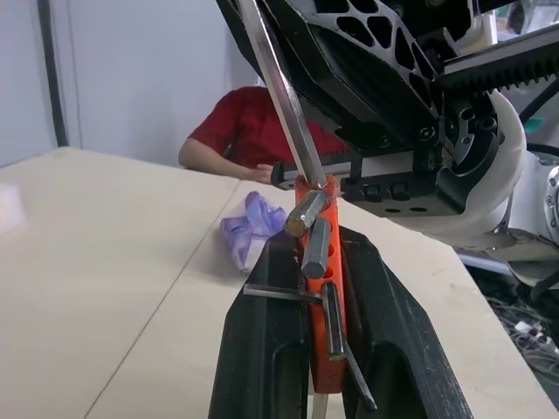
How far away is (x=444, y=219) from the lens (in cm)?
13.7

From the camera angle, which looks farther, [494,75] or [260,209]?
[260,209]

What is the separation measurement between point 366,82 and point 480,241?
13.7 cm

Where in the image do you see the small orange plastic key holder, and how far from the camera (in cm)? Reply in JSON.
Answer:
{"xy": [324, 371], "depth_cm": 6.3}

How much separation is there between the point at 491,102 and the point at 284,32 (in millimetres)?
83

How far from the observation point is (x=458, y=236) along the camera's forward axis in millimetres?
170

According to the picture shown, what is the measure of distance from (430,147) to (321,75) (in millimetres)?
49

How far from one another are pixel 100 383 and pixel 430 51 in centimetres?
30.3

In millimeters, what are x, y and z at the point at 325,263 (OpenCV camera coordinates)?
(8, 10, 63)

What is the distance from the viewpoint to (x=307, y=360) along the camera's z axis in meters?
0.059

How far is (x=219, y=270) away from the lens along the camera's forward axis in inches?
16.16

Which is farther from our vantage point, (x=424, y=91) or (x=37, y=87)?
(x=37, y=87)

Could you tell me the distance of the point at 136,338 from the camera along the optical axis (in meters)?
0.305

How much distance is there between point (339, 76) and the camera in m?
0.073

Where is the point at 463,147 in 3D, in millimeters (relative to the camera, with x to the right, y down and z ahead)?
(63, -22, 118)

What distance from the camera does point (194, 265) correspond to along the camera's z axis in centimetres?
41.1

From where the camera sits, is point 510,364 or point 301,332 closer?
point 301,332

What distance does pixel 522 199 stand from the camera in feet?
0.550
